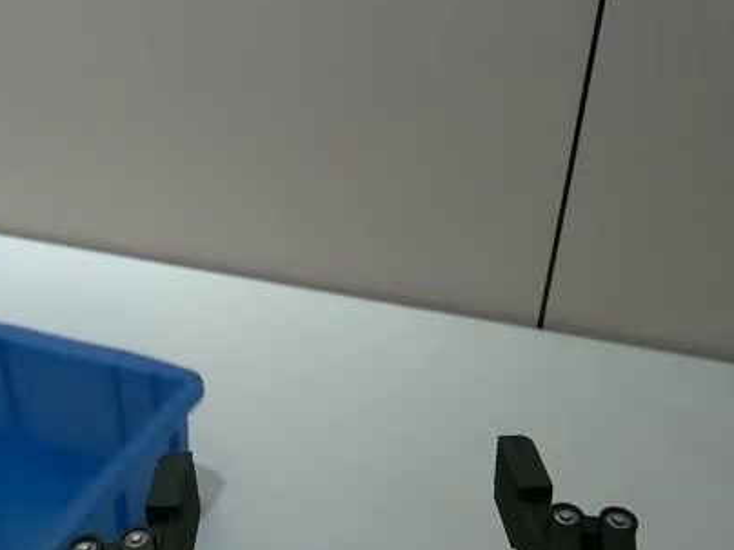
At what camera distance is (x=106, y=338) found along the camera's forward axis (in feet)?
1.71

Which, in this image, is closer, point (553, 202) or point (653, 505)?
point (653, 505)

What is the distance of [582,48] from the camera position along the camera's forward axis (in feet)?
1.58

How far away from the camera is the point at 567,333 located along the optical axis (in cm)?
57.1

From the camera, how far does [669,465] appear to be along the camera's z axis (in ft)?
1.43

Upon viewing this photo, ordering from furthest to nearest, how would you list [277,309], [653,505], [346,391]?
[277,309]
[346,391]
[653,505]

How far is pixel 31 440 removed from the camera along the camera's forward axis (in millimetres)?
405

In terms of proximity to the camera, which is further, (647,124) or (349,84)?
(349,84)

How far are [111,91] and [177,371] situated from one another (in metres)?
0.31

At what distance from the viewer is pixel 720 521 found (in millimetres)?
397

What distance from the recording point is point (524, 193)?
0.53m

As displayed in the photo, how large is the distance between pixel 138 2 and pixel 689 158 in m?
0.42

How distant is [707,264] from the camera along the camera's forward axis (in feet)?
1.71

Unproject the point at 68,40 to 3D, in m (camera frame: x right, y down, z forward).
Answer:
(-0.242, -0.190, 0.566)

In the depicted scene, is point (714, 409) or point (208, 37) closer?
point (714, 409)

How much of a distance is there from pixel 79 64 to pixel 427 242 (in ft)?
1.05

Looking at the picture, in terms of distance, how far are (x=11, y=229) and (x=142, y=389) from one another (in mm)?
376

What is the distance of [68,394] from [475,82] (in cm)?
33.8

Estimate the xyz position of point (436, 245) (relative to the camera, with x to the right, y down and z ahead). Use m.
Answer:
(0.055, -0.023, 0.570)

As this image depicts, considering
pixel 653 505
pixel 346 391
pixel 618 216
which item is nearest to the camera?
pixel 653 505

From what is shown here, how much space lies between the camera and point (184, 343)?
1.705 ft

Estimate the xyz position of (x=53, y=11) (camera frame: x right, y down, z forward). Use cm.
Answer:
(-25.1, -21.1, 55.8)

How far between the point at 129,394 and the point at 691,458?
33.3 cm
